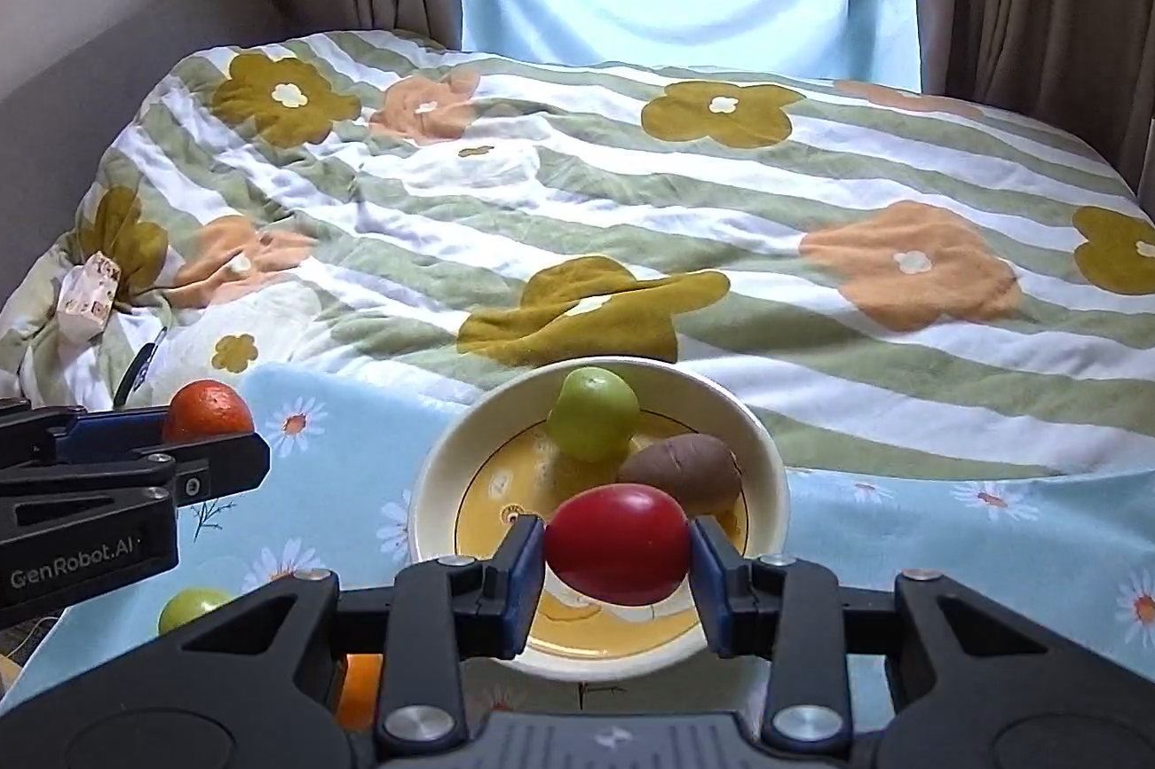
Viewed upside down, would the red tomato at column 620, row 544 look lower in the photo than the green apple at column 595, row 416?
No
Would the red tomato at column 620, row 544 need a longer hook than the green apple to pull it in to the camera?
No
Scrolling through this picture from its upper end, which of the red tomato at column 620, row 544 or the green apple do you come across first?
The green apple
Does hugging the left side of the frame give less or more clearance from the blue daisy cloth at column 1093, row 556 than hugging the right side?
More
